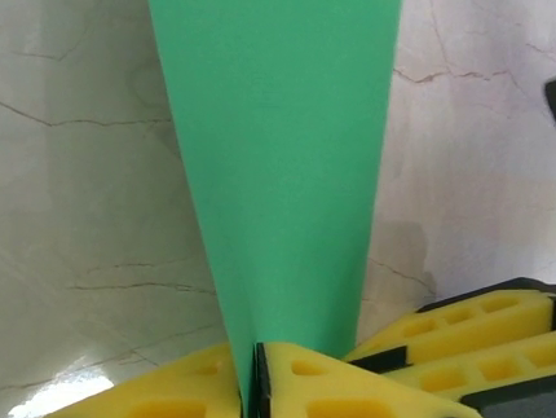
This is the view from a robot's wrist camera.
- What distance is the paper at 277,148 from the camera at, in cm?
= 11.9
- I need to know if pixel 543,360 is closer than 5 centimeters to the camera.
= no
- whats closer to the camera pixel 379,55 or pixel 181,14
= pixel 181,14
